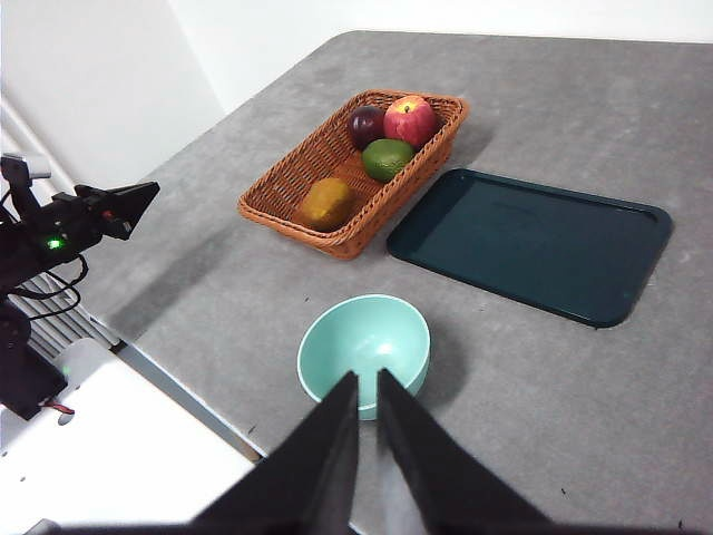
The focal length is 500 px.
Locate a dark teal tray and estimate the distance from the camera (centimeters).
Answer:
(530, 240), 54.0 centimeters

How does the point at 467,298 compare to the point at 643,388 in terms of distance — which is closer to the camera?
the point at 643,388

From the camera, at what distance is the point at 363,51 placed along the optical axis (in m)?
1.007

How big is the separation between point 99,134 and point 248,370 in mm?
1226

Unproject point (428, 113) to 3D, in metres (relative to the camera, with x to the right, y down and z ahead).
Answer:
(0.081, -0.197, 0.648)

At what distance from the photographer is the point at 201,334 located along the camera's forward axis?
1.907 ft

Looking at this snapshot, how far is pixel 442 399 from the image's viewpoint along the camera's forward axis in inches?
17.50

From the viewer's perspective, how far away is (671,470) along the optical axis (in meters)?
0.359

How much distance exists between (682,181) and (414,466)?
58.7 cm

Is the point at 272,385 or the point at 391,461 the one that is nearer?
the point at 391,461

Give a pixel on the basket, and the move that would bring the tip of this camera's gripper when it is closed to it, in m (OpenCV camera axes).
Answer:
(351, 168), offset (-0.021, -0.168, 0.591)

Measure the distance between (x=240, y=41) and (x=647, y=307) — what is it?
4.213ft

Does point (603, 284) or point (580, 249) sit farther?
point (580, 249)

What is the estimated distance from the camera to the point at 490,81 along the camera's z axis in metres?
0.794

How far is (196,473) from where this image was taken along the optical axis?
1.516 ft

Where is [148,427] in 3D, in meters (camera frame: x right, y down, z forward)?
(-0.219, 0.163, 0.510)

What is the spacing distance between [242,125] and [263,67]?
558mm

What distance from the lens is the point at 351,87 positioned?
913 mm

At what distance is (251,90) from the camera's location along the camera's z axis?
1521 millimetres
